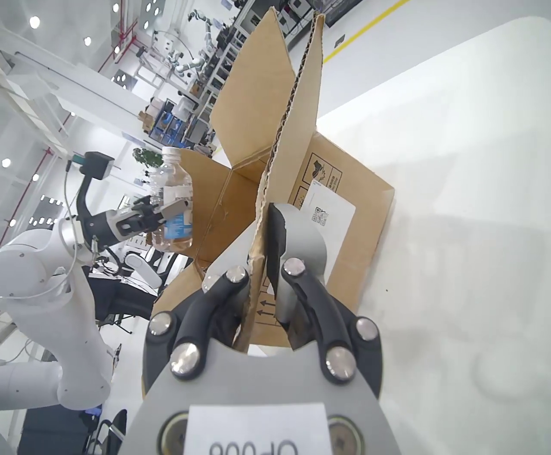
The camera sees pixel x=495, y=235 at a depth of 19.9 cm.
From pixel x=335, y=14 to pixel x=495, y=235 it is 291.3 cm.
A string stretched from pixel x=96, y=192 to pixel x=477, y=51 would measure 959.8 cm.
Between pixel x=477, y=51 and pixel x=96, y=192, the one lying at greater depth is pixel x=96, y=192.
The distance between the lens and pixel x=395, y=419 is 20.1 cm.
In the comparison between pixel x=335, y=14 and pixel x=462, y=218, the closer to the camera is pixel x=462, y=218.
